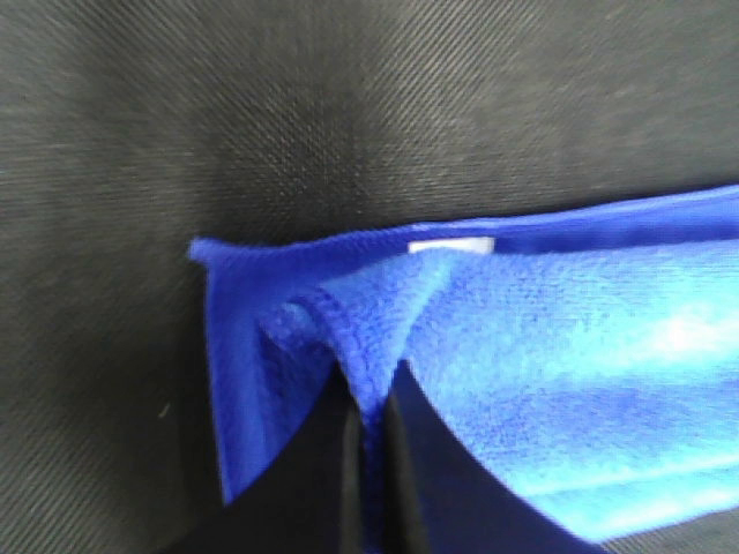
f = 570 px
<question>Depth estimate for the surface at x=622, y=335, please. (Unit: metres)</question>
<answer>0.169 metres</answer>
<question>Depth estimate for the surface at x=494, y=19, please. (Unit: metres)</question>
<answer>0.162 metres</answer>
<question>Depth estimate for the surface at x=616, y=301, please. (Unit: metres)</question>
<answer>0.167 metres</answer>
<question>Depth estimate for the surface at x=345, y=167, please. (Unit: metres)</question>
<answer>0.155 metres</answer>
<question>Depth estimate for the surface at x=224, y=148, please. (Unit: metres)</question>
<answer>0.146 metres</answer>
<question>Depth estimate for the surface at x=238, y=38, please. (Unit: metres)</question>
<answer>0.145 metres</answer>
